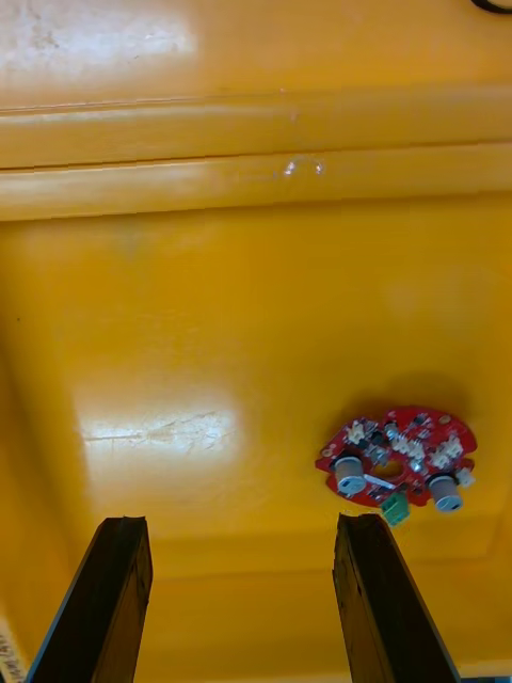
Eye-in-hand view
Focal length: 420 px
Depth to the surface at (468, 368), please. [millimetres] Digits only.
238
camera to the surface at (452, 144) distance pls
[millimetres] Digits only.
128
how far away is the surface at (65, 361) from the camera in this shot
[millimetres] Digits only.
227
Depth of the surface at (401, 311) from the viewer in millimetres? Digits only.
221
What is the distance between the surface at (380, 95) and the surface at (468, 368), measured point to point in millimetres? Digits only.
171
